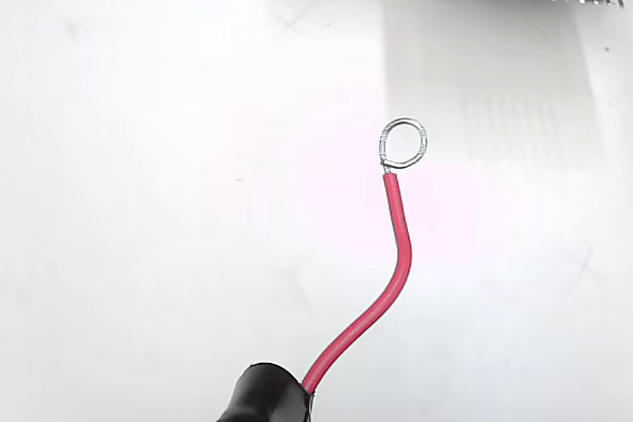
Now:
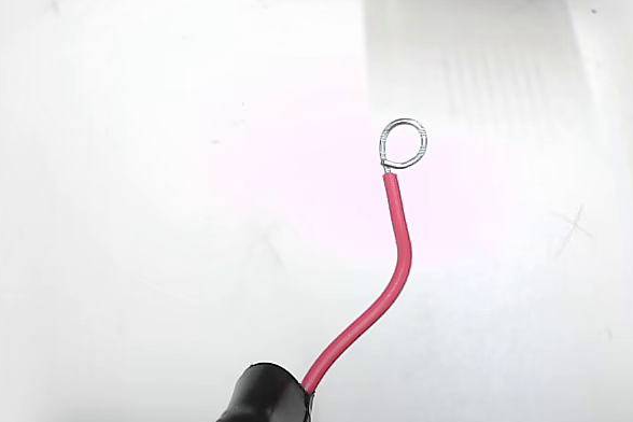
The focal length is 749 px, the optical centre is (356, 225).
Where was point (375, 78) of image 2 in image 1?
[392, 115]
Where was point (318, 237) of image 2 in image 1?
[335, 273]
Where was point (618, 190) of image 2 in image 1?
[624, 231]
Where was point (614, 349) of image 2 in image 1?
[614, 386]
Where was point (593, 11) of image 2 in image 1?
[606, 49]
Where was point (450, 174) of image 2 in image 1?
[464, 214]
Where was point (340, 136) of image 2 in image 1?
[358, 173]
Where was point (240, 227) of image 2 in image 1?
[260, 262]
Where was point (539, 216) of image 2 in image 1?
[548, 257]
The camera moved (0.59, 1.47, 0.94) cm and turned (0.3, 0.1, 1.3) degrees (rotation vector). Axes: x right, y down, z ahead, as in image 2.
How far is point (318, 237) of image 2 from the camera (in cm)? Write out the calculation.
Same point in image 1: (335, 273)
Lens distortion: small
Corrected for the turn = (335, 273) rotated by (-0.3, -0.1, -1.3) degrees = (335, 277)
Shift in y = 277 − 237 = 40 px
Pixels from centre = 277 − 225 = 52 px
Depth = (focal length × move down − pixels from centre × move ahead) ÷ shift = (749 × 1.47 − 52 × 0.94) ÷ 40 = (1101.03 − 48.88) ÷ 40 = 1052.15 ÷ 40 = 26.3 cm
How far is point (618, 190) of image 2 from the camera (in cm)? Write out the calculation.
Same point in image 1: (624, 231)
Lens distortion: too large to triangulate
Depth by eye ≈ 26.4 cm
